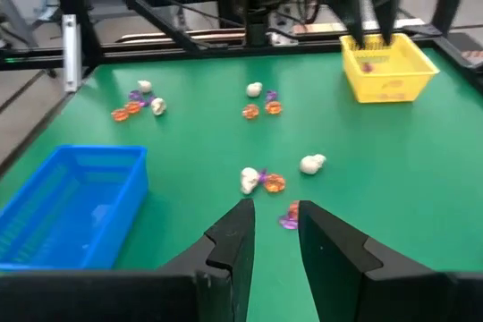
| fingertip approach distance the yellow tray @ 386,77 | 352 millimeters |
| fingertip move to the blue tray @ 59,229 | 223 millimeters left, 126 millimeters down and 177 millimeters forward |
| shift to point the jaws at the yellow tray @ 386,77 | 193 millimeters right and 24 millimeters up |
| jaw tips to the small orange translucent pumpkin trinket @ 251,108 forward along the tool axis | 372 millimeters |
| hand lateral shift for the small orange translucent pumpkin trinket @ 251,108 | 9 millimeters left |
